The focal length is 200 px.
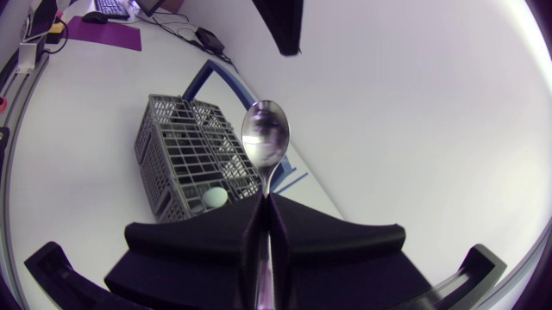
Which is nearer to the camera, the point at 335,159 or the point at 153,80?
the point at 153,80

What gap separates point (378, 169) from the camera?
61.4 centimetres

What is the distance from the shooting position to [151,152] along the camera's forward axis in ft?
0.829

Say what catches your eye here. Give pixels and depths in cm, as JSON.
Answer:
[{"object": "basket", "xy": [186, 141], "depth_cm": 25.4}, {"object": "metal spoon", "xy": [265, 137], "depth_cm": 11.7}]

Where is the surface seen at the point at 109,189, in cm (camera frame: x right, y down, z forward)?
(-24.8, 6.8, 22.6)

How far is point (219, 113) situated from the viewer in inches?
14.31

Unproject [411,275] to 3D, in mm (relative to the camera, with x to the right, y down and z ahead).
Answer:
(35, 31, 30)

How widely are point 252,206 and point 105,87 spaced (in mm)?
483

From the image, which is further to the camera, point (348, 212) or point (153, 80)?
point (348, 212)

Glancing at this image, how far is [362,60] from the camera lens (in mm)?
635

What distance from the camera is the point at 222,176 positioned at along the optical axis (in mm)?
252

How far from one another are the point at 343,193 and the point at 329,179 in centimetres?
8.0

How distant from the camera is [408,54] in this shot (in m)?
0.523

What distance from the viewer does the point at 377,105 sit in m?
0.614

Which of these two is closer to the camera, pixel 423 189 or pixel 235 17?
pixel 423 189

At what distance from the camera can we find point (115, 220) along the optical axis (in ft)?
0.669

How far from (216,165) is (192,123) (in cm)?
8.6

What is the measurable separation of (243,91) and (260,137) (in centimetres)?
13.3
